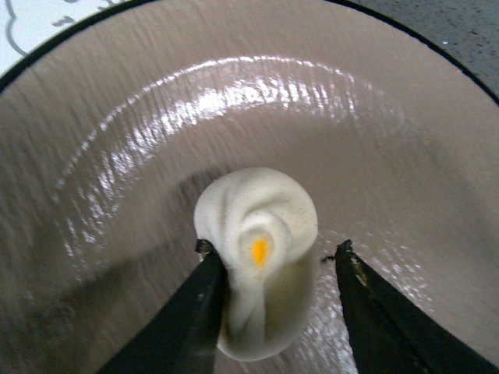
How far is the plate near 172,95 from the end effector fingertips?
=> around 73 millimeters
